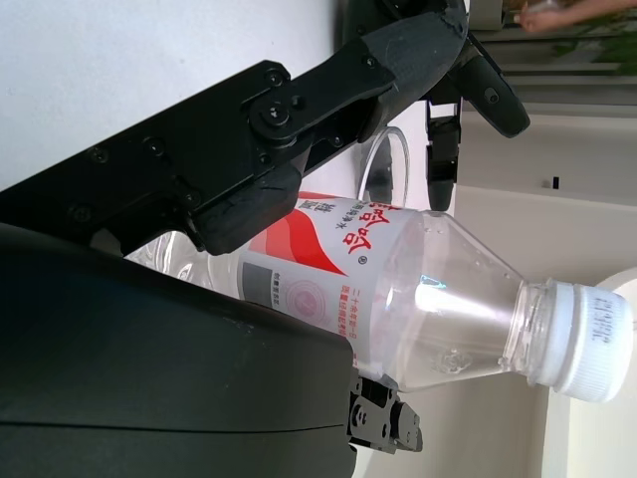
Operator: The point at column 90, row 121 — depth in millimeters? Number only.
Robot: 136
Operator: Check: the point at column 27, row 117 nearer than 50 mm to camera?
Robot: No.
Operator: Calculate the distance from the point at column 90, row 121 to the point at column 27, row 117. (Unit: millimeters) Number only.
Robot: 19
